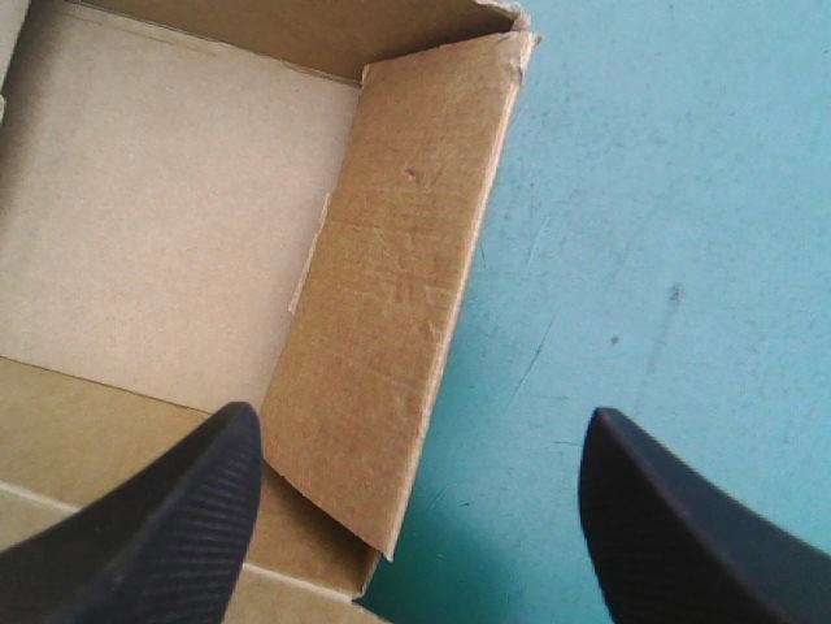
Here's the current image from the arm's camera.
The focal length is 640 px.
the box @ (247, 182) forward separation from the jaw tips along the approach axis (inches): 8.3
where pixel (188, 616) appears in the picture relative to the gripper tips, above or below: below
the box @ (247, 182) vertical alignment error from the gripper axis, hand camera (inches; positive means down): -0.3
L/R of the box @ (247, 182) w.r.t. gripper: left
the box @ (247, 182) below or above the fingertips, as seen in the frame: above
